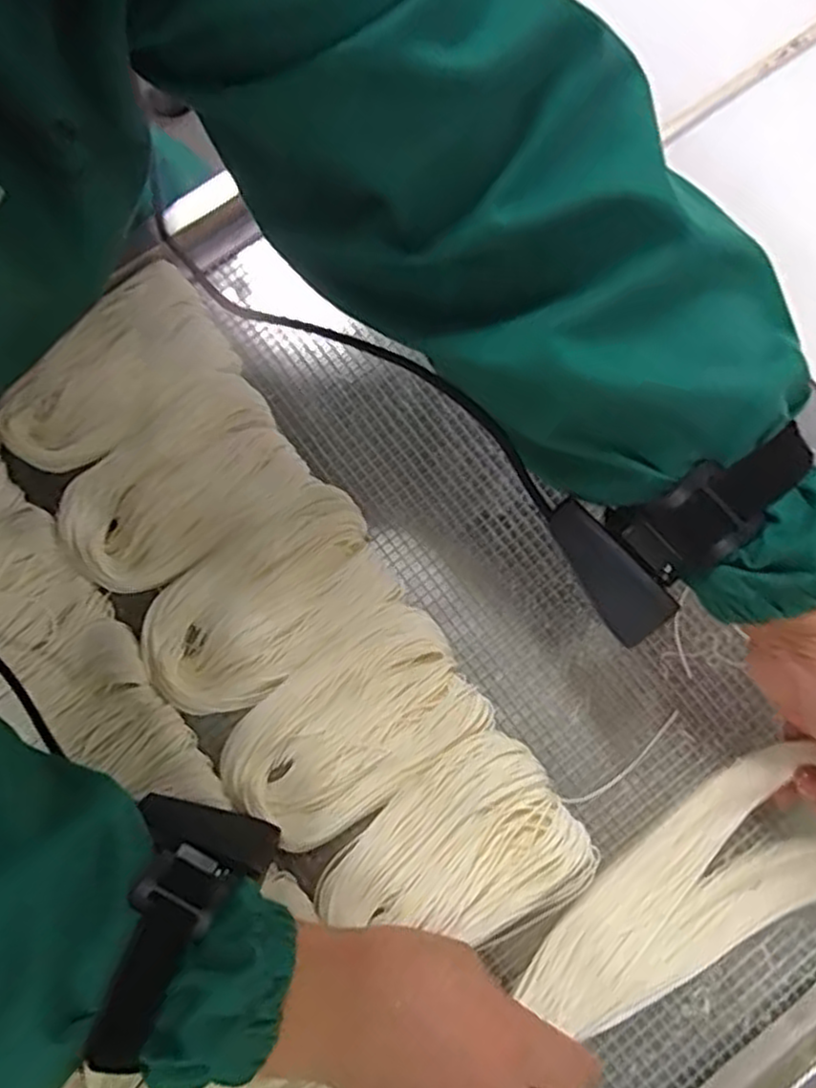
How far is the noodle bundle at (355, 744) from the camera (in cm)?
41.2
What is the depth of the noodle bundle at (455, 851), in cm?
39.8
